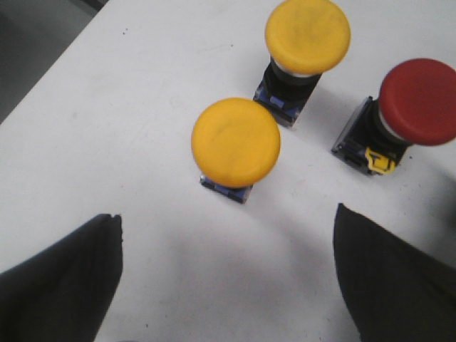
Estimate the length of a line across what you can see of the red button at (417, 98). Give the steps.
True span ≈ 3.8 cm
Edges: (417, 58), (417, 143)
Span in pixels = 143 - 58 = 85 px
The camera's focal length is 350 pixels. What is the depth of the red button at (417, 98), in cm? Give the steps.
Distance = focal length × true span / span in pixels = 350 × 3.8 / 85 = 15.6 cm
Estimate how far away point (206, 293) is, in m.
0.202
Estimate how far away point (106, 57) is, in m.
0.236
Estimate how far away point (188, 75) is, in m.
0.232
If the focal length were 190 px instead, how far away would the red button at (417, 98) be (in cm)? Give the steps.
Distance = focal length × true span / span in pixels = 190 × 3.8 / 85 = 8.5 cm
